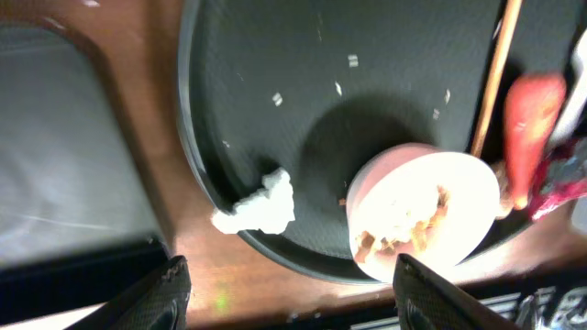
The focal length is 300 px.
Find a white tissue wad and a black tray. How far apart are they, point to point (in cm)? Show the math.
White tissue wad: pixel (263, 211), depth ≈ 22.3 cm
Black tray: pixel (266, 47), depth ≈ 19.5 cm
Difference in the image plane ≈ 11.2 cm
Depth difference = 22.3 - 19.5 = 2.8 cm
Distance = √(difference in the image plane² + depth difference²) = √(11.2² + 2.8²) = 11.5 cm
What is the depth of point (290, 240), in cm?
26.6
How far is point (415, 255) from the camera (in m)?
0.254
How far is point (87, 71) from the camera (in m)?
0.187
